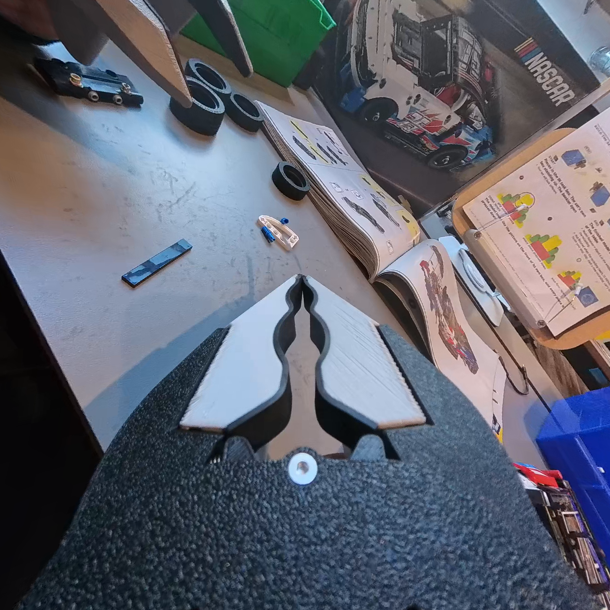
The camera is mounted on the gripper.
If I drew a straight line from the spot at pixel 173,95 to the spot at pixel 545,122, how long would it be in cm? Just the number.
44.0

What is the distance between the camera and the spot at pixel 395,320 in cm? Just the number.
29.9

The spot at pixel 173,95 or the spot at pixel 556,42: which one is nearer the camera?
spot at pixel 173,95

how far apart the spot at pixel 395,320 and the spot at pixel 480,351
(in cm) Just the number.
21.7

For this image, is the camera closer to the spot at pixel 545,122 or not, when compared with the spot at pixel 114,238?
Nope.

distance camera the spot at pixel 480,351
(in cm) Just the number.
41.1

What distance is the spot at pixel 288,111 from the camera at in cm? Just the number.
38.7

